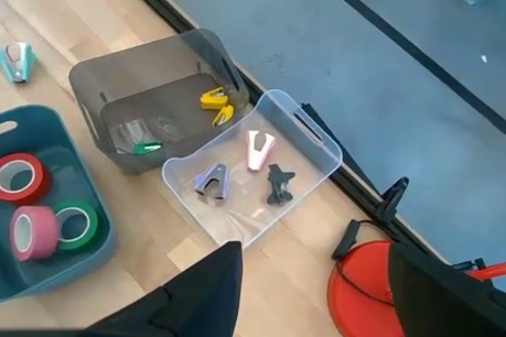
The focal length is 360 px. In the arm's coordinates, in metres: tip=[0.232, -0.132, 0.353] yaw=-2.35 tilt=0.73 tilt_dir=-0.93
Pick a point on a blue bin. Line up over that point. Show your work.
Blue bin: at (15, 279)
Going straight down, the gripper lands at: (253, 313)
Gap right in the picture ≈ -0.277 m
Gap up in the picture ≈ 0.033 m
Picture right, in the arm's axes = (cos(yaw), sin(yaw)) = (cos(-2.35), sin(-2.35)) = (-0.703, -0.711)
Picture up, in the arm's axes = (-sin(yaw), cos(yaw)) = (0.711, -0.703)
Move = gap right × picture right + gap up × picture up = -0.277 × (-0.703, -0.711) + 0.033 × (0.711, -0.703) = (0.218, 0.174) m
Goal = tip + move = (0.232, -0.132) + (0.218, 0.174) = (0.450, 0.042) m
Distance to move = √(0.218² + 0.174²) = 0.279 m
Lined up before the move (within 0.02 m)? 0.279 ≥ 0.02, so no
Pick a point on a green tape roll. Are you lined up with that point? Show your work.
Green tape roll: at (72, 208)
Going straight down, the gripper lands at: (253, 313)
Gap right in the picture ≈ -0.226 m
Gap up in the picture ≈ 0.117 m
Picture right, in the arm's axes = (cos(yaw), sin(yaw)) = (cos(-2.35), sin(-2.35)) = (-0.703, -0.711)
Picture up, in the arm's axes = (-sin(yaw), cos(yaw)) = (0.711, -0.703)
Move = gap right × picture right + gap up × picture up = -0.226 × (-0.703, -0.711) + 0.117 × (0.711, -0.703) = (0.242, 0.078) m
Goal = tip + move = (0.232, -0.132) + (0.242, 0.078) = (0.474, -0.054) m
Distance to move = √(0.242² + 0.078²) = 0.254 m
Lined up (within 0.02 m)? 0.254 ≥ 0.02, so no
